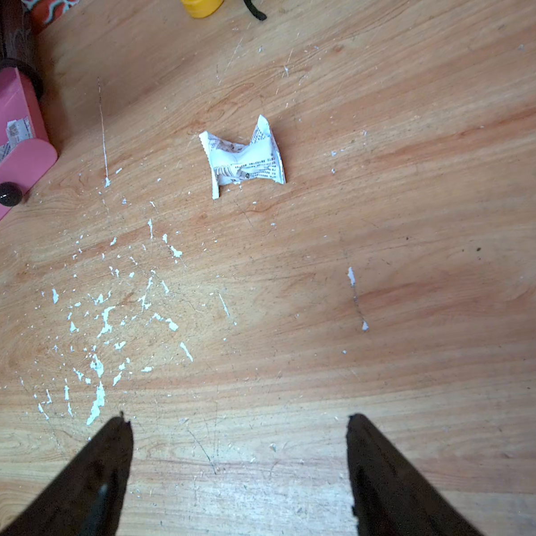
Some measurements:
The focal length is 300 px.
To aim the arm at the white cookie packet at (x=241, y=162), jog it 0 inches right and 2 inches up.
To be level with the white cookie packet at (x=241, y=162), the gripper must still advance 8 inches.
